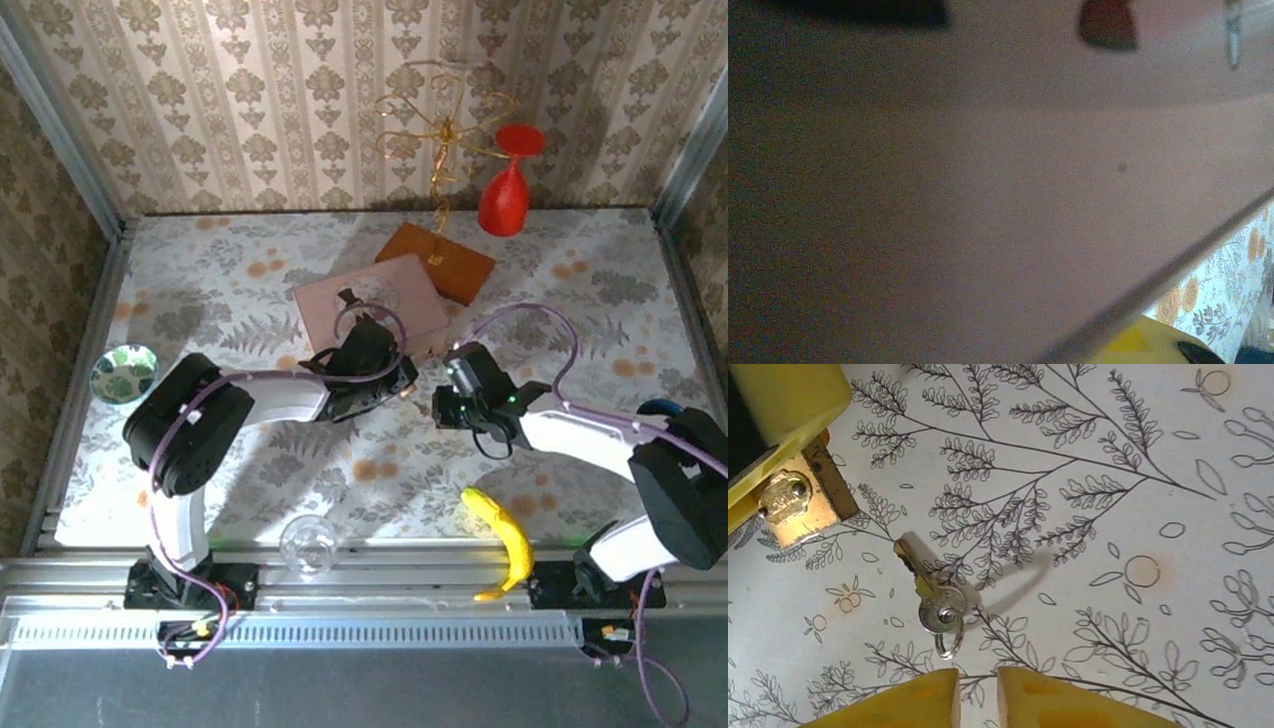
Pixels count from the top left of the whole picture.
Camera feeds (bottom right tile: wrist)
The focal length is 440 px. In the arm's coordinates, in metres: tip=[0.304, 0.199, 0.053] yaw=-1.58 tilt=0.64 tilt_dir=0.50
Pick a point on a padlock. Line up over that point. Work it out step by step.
Padlock: pixel (801, 502)
Where the gripper would land: (1023, 655)
Error right in the picture ≈ -0.044 m
Error up in the picture ≈ 0.043 m
Picture right, in the arm's axes = (cos(yaw), sin(yaw)) = (cos(-1.58), sin(-1.58)) = (-0.009, -1.000)
Picture up, in the arm's axes = (-sin(yaw), cos(yaw)) = (1.000, -0.009)
Move = error right * picture right + error up * picture up = -0.044 * (-0.009, -1.000) + 0.043 * (1.000, -0.009) = (0.043, 0.044) m
Goal = tip + move = (0.304, 0.199) + (0.043, 0.044) = (0.347, 0.243) m
Distance to move = sqrt(0.043^2 + 0.044^2) = 0.062 m
Lined up before the move (within 0.02 m)? 0.062 >= 0.02, so no
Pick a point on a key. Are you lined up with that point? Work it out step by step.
Key: pixel (931, 590)
Where the gripper would land: (1023, 655)
Error right in the picture ≈ -0.030 m
Error up in the picture ≈ 0.020 m
Picture right, in the arm's axes = (cos(yaw), sin(yaw)) = (cos(-1.58), sin(-1.58)) = (-0.009, -1.000)
Picture up, in the arm's axes = (-sin(yaw), cos(yaw)) = (1.000, -0.009)
Move = error right * picture right + error up * picture up = -0.030 * (-0.009, -1.000) + 0.020 * (1.000, -0.009) = (0.020, 0.030) m
Goal = tip + move = (0.304, 0.199) + (0.020, 0.030) = (0.324, 0.229) m
Distance to move = sqrt(0.020^2 + 0.030^2) = 0.036 m
Lined up (within 0.02 m)? 0.036 >= 0.02, so no
